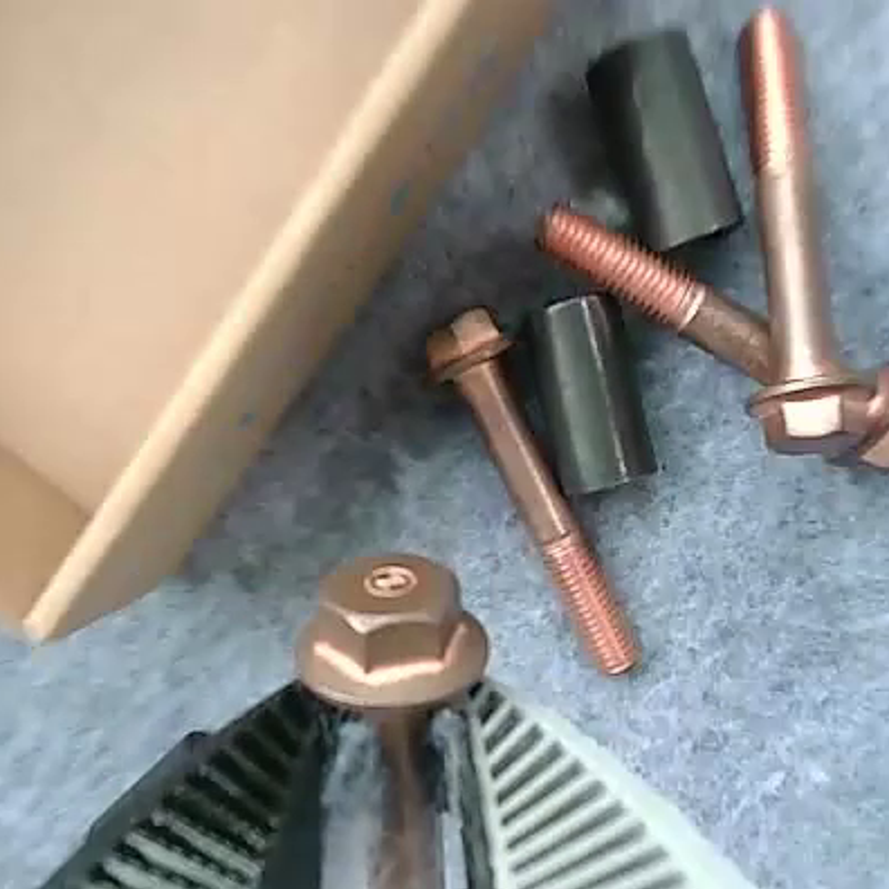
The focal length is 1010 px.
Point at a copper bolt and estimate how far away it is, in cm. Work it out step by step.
Location: (463, 353)
Edge pixels: (452, 324), (639, 659)
Span in pixels = √((639 - 452)² + (659 - 324)²) = 384 px
True span ≈ 7.4 cm
Depth = focal length · true span / span in pixels = 1010 · 7.4 / 384 = 19.5 cm
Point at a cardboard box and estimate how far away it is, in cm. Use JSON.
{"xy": [39, 248], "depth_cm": 20.5}
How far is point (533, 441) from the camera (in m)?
0.190
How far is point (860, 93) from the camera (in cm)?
17.6
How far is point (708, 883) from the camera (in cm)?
8.8
